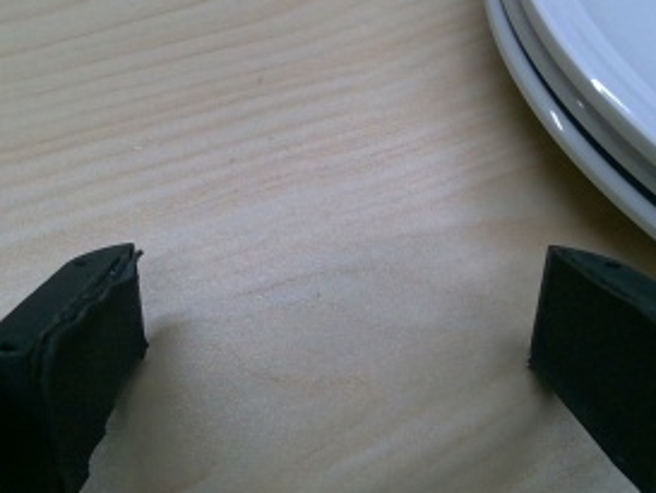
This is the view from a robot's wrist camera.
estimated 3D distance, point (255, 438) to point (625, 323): 6.3 centimetres
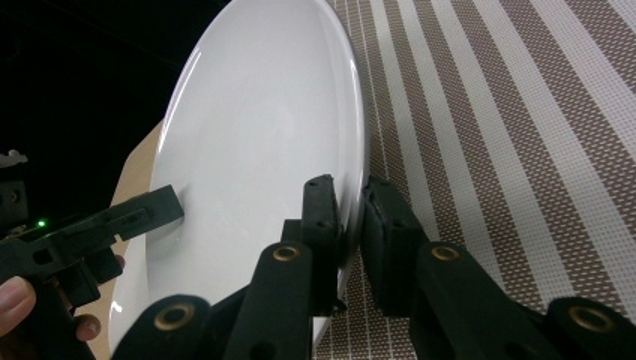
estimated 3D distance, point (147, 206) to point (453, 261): 20.0 centimetres
